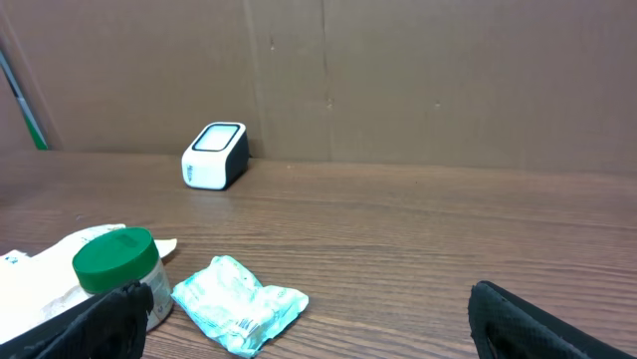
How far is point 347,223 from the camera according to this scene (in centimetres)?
45.2

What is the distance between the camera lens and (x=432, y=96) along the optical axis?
554 millimetres

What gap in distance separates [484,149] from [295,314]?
45.1 centimetres

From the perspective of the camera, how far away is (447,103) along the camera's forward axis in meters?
0.55

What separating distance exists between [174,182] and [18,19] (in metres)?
0.56

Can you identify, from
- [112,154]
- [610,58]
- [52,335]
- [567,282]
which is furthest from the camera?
[112,154]

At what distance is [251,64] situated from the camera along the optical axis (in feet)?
2.03

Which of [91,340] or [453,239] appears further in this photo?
[453,239]

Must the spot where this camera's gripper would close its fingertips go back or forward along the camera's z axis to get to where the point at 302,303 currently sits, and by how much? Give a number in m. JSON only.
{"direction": "forward", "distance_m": 0.214}

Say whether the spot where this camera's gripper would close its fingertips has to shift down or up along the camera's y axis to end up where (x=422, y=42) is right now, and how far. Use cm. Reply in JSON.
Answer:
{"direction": "up", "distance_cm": 25.5}

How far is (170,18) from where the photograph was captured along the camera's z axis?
0.62 meters

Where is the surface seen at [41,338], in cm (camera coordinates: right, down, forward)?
(-5.3, 3.1, 6.2)

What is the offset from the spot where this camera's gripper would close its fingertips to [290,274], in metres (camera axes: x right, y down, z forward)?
(-0.029, 0.075, 0.273)

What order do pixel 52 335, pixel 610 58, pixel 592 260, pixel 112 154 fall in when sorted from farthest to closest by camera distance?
pixel 112 154
pixel 610 58
pixel 592 260
pixel 52 335

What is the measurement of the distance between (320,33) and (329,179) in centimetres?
25.6

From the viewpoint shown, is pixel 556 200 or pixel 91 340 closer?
pixel 91 340

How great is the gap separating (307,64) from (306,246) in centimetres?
34.3

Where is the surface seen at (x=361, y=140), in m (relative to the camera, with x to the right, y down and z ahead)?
(0.089, -0.073, 0.623)

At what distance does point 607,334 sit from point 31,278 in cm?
55.4

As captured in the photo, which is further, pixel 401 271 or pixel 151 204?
pixel 151 204

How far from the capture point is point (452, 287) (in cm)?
33.3

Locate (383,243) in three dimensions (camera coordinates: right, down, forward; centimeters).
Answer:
(8.6, 8.3, 40.7)

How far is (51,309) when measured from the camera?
309mm

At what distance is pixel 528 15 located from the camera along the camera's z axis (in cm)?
47.0

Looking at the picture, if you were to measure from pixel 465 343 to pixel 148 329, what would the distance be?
291 millimetres

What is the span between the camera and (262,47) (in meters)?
0.60

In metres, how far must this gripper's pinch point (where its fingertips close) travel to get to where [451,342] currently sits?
0.24
